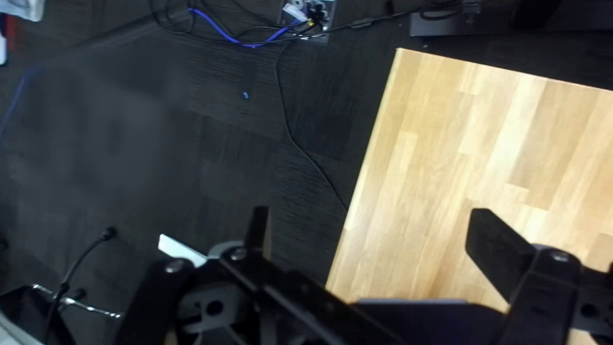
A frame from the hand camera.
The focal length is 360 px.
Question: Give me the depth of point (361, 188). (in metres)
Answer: 0.549

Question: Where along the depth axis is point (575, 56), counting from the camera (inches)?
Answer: 40.5

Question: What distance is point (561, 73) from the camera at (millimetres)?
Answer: 1047

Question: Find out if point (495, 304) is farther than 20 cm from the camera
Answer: yes

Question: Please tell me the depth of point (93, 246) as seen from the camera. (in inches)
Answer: 72.8

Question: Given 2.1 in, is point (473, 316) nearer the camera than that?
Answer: no

